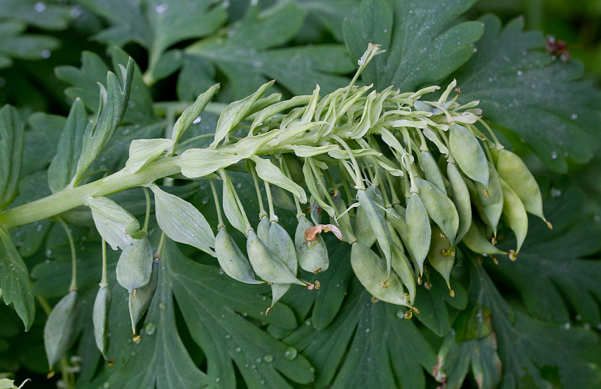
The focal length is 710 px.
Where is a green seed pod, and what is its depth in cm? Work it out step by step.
Position in the image: (377, 223)
Edge pixels: (365, 190), (389, 272)
Size in pixels = sqrt((389 - 365)^2 + (272 - 190)^2) = 85 px
Physical size ≈ 1.4 cm
Depth = focal length * physical size / size in pixels = 710 * 1.4 / 85 = 11.7 cm
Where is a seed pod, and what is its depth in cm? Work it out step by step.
Position in the image: (283, 254)
Edge pixels: (274, 304), (279, 223)
Size in pixels = sqrt((279 - 274)^2 + (304 - 223)^2) = 81 px
Physical size ≈ 1.4 cm
Depth = focal length * physical size / size in pixels = 710 * 1.4 / 81 = 12.3 cm
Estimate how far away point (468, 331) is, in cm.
16.5
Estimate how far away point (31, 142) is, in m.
0.172
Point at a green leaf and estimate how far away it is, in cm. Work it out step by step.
Position in the image: (68, 148)
Edge pixels: (55, 192), (80, 99)
Size in pixels = sqrt((80 - 55)^2 + (192 - 99)^2) = 96 px
Physical size ≈ 2.1 cm
Depth = focal length * physical size / size in pixels = 710 * 2.1 / 96 = 15.5 cm
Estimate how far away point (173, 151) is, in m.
0.129
